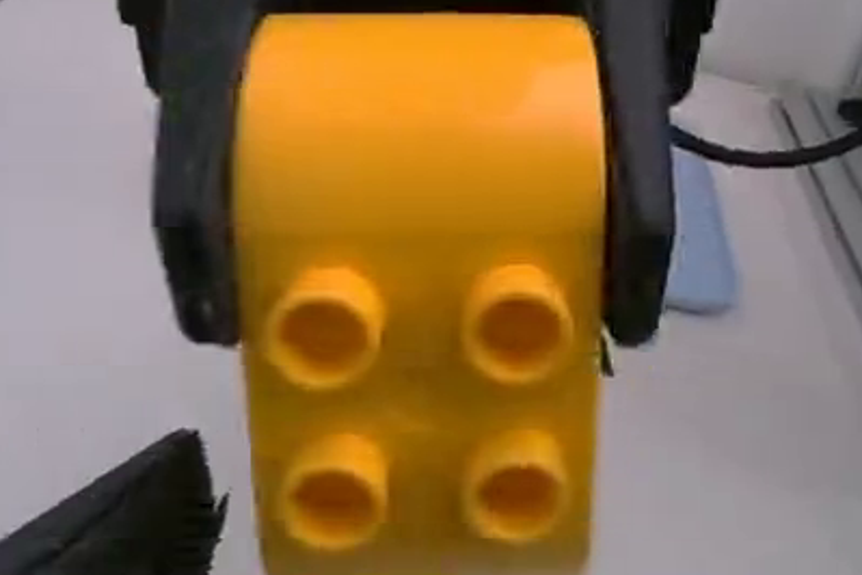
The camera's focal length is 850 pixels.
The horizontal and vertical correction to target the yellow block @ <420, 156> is 1 cm left and 4 cm up.
